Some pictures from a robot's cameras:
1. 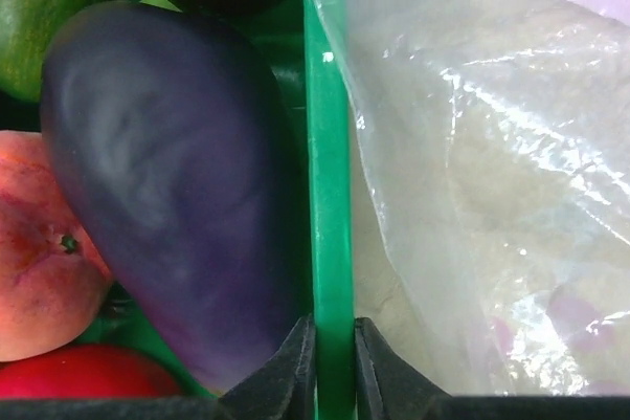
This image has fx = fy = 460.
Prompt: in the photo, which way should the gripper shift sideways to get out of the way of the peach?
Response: right

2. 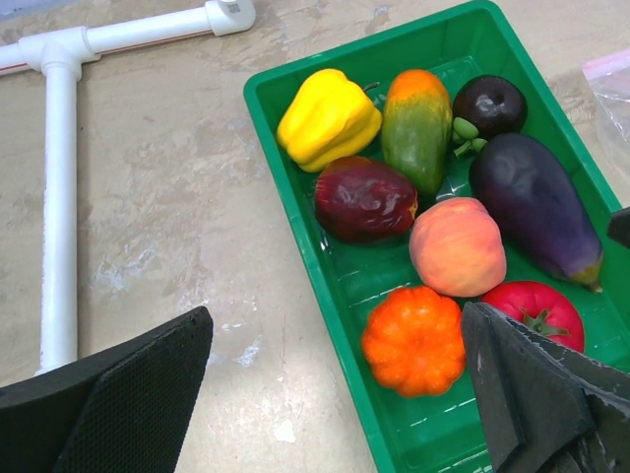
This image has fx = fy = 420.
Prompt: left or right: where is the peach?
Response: right

